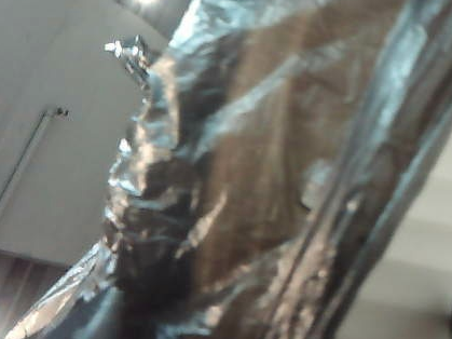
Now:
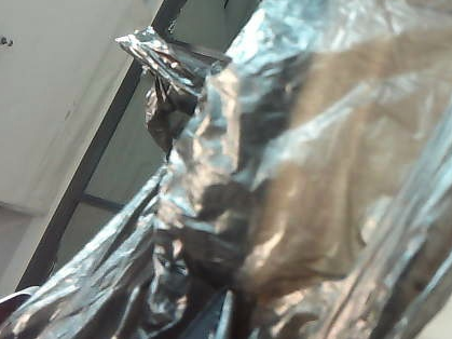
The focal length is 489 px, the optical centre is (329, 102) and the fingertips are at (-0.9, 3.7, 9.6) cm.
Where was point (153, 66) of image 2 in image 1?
[131, 71]
